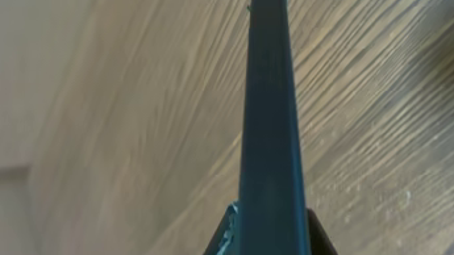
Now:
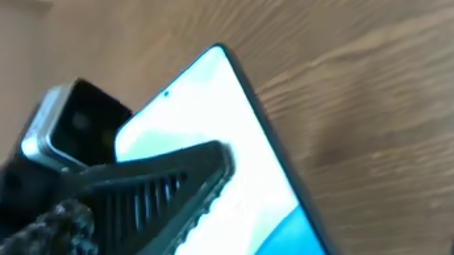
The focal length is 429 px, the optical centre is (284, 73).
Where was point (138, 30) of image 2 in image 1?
[104, 164]
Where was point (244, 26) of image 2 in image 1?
[179, 132]
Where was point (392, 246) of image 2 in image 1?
out of view
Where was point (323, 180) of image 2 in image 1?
hidden
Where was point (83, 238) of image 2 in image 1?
on the gripper
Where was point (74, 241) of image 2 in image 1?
on the gripper
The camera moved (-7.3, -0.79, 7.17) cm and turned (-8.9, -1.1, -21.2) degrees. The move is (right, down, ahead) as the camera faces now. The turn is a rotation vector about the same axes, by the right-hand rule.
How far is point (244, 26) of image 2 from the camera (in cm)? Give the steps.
Same point in image 1: (179, 132)
Lens distortion: small
Corrected for the turn = (179, 132) rotated by (8.9, 1.1, 21.2) degrees = (186, 26)
Parallax in x = 186 − 244 = -58 px
Pixels from centre = 186 − 284 = -98 px
Depth = (focal length × move right − pixels from centre × move ahead) ÷ parallax = (429 × (-7.3) − (-98) × 7.17) ÷ (-58) = (-3131.7 − (-702.66)) ÷ (-58) = -2429.04 ÷ (-58) = 41.9 cm
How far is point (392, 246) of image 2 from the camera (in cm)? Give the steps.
Same point in image 1: out of view, so can't triangulate
Estimated depth ≈ 26.9 cm
